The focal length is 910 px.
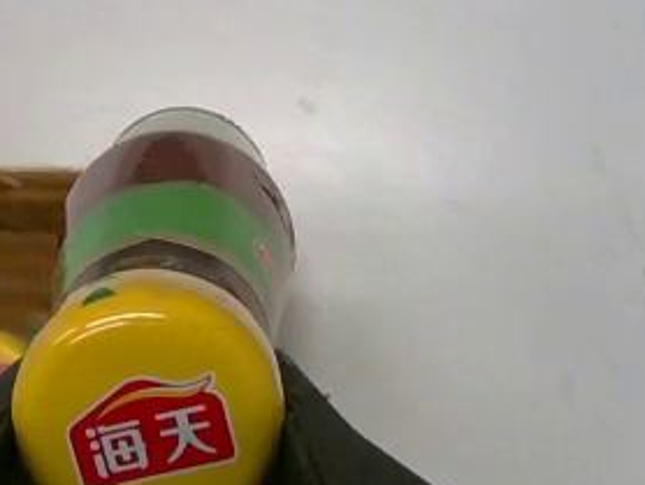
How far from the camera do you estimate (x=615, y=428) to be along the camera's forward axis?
0.484 m

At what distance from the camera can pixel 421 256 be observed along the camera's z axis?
495 millimetres

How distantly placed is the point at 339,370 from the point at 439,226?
9.3 cm

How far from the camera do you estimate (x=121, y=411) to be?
0.108 meters

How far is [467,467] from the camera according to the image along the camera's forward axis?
48.3 centimetres

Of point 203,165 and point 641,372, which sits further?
point 641,372

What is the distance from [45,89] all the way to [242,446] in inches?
17.21

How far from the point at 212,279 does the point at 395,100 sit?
0.389m

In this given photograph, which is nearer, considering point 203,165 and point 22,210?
point 203,165

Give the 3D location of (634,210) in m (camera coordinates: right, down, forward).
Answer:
(0.159, -0.016, 0.495)

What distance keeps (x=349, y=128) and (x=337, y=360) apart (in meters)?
0.126

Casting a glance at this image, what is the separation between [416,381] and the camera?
48.7cm

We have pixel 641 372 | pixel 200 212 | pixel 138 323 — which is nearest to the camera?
pixel 138 323

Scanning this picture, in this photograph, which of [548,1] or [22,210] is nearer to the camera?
[22,210]

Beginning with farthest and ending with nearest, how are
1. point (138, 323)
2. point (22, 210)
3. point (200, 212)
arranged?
point (22, 210)
point (200, 212)
point (138, 323)

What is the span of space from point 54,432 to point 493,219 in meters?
0.408

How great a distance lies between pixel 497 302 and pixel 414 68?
0.133 meters

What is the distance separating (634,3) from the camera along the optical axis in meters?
0.506

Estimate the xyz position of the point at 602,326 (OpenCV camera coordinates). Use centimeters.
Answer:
(14.2, 4.3, 48.9)

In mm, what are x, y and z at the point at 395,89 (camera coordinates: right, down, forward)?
(38, -83, 504)

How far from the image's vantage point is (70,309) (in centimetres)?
11.0

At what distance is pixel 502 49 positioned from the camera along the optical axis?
50.5 centimetres

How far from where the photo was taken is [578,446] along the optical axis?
19.02 inches
